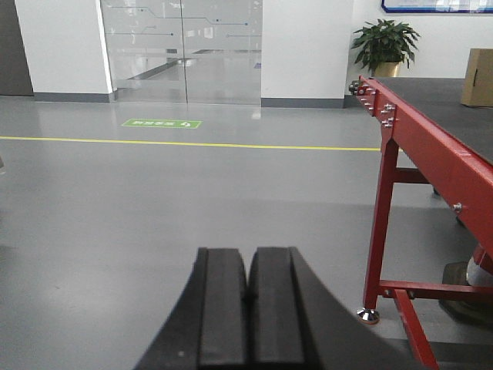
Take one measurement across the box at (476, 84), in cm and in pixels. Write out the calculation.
Physical size ~ 15.6 cm
Endpoints: (476, 48), (476, 105)
Size in pixels = 105 - 48 = 57 px
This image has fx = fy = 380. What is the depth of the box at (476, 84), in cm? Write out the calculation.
Distance = focal length * physical size / size in pixels = 380 * 15.6 / 57 = 104.0 cm
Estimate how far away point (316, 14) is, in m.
3.89
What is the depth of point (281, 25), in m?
3.96
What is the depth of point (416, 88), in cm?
138.9
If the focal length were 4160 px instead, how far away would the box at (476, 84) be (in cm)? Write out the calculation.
Distance = focal length * physical size / size in pixels = 4160 * 15.6 / 57 = 1138.5 cm
